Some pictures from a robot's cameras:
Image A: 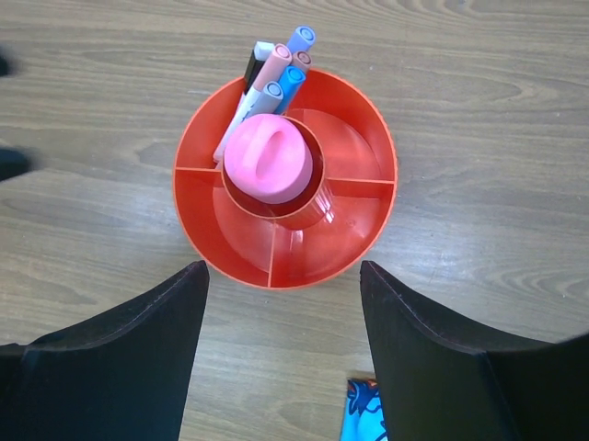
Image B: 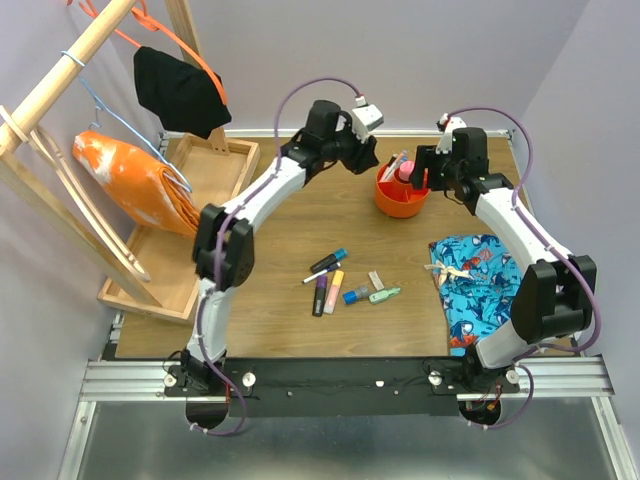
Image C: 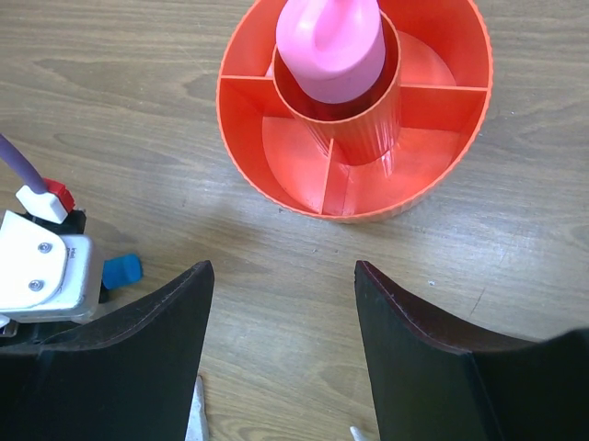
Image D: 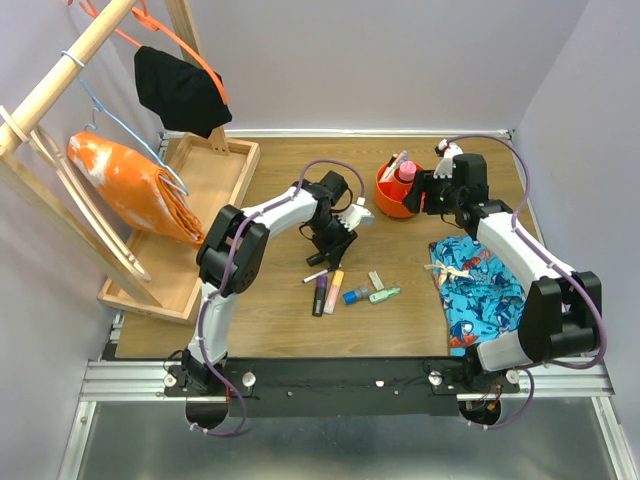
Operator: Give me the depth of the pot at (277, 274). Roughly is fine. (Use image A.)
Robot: Roughly 24 cm
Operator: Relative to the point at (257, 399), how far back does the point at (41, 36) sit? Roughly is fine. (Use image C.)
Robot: Roughly 9 cm
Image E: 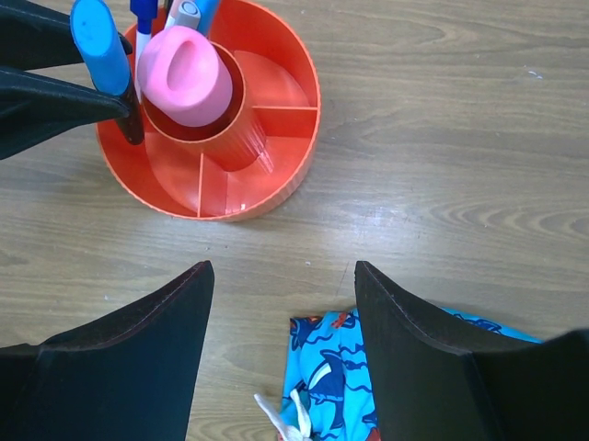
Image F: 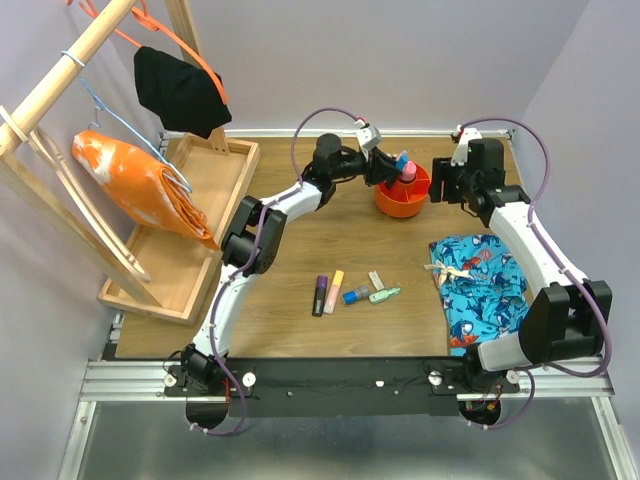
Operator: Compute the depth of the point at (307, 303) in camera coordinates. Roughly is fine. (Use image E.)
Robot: Roughly 32 cm
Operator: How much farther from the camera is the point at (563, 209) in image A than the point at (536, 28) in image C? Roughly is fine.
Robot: 4 cm
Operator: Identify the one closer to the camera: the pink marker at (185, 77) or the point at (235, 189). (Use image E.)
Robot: The pink marker at (185, 77)
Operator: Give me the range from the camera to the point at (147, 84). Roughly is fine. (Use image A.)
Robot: Roughly 36 cm
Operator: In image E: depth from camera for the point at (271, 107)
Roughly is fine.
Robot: Roughly 23 cm
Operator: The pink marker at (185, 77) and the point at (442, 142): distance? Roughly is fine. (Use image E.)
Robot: Roughly 23 cm
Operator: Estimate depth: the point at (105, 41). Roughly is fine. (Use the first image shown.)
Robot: Roughly 37 cm
